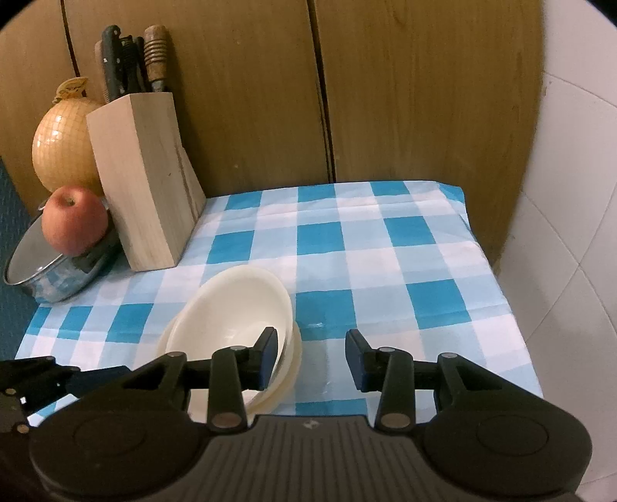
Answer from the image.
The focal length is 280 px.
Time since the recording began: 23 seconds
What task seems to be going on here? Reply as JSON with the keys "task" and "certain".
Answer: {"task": "possibly handling the white dishware in front of the gripper", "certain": false}
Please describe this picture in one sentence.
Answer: A black gripper is in front of a checked cloth that has white dishware, a knife block, a metal pot and a red fruit on it, with wooden panels behind and white tiles to the right.
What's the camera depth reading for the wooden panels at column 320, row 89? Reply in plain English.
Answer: I'd estimate 34.5 cm.
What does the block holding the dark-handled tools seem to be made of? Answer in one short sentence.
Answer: It seems to be made of light-coloured wood.
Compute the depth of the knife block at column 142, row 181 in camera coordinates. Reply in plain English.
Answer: It's roughly 27.6 cm from the lens.
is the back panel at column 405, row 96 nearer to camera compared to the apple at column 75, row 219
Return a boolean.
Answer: false
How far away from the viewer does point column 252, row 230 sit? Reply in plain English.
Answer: The depth is 37.7 cm.
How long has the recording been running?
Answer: 23 seconds
